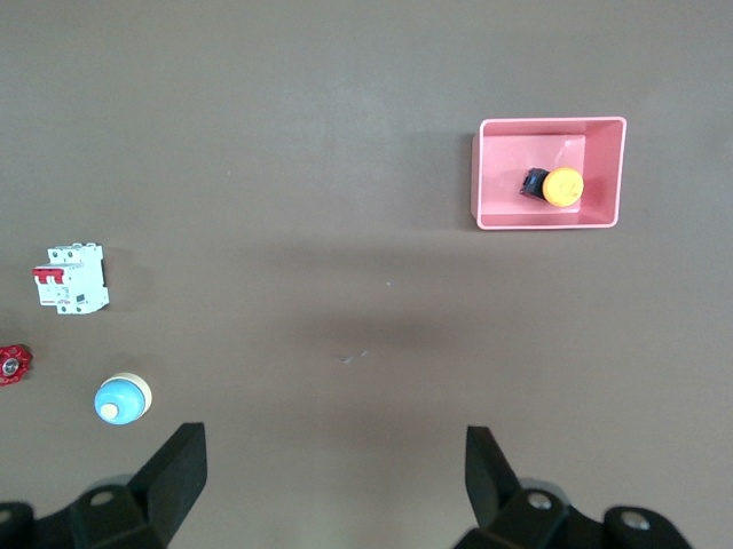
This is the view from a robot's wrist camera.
Holding the yellow button at (564, 185) still, which way must the gripper be shifted, right or left as the camera sees it, to end up at the yellow button at (564, 185)?
=> Right.
If you covered the left half of this photo with your hand, would most of the yellow button at (564, 185) still be visible?
=> Yes.
Which image half, right or left, should the arm drop a lid in so it is on the other side from the part of the pink bin at (510, 145)?
=> Left.
